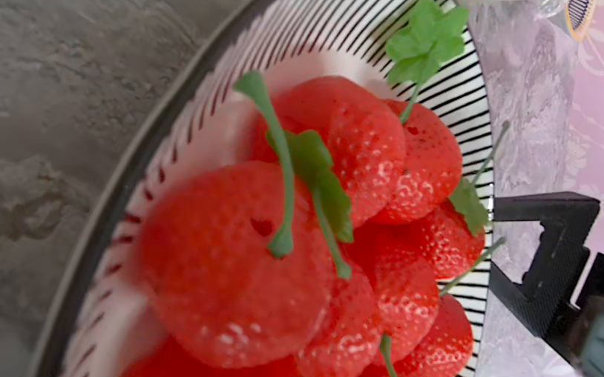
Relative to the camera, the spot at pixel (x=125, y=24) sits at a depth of 11 centimeters.
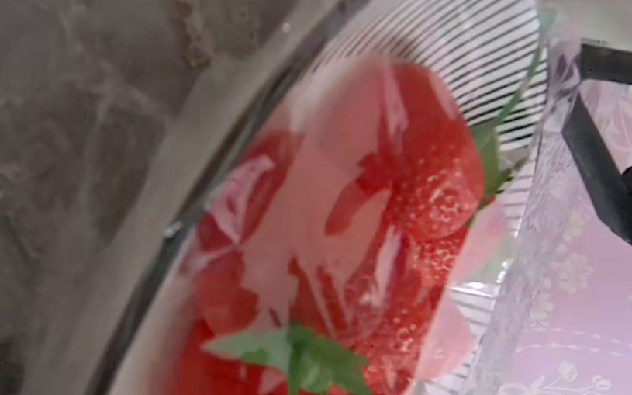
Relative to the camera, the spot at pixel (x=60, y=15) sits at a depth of 8 centimeters.
